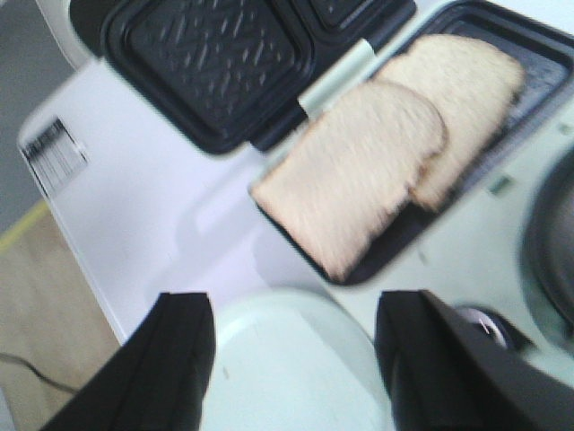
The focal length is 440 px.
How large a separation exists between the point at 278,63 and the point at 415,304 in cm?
28.9

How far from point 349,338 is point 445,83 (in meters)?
0.20

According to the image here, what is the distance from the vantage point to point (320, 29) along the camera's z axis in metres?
0.36

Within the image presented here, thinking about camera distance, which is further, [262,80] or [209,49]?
[262,80]

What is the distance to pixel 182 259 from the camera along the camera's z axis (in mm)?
439

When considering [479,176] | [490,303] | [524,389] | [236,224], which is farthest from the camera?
[236,224]

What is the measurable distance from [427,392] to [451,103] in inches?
11.21

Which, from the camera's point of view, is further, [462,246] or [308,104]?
[308,104]

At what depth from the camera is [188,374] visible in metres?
0.09

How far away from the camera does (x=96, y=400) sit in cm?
7.5

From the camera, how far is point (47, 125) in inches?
23.86

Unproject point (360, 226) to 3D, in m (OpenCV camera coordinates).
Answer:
(0.053, 0.015, 0.310)

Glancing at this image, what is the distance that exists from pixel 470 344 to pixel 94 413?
6.7cm

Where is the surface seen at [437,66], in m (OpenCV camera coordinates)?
(0.117, -0.106, 0.341)

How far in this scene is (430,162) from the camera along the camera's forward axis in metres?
0.31

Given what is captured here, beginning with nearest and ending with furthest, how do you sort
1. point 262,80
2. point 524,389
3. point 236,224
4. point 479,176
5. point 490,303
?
point 524,389 → point 490,303 → point 479,176 → point 262,80 → point 236,224

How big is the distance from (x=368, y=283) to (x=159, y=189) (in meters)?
0.28

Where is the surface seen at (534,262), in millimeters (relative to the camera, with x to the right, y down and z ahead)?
(146, 33, 259)

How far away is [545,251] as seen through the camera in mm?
261

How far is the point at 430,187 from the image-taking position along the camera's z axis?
30.6 cm

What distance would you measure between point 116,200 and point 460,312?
38.8cm

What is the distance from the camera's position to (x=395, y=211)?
1.013 ft

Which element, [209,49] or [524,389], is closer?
[524,389]
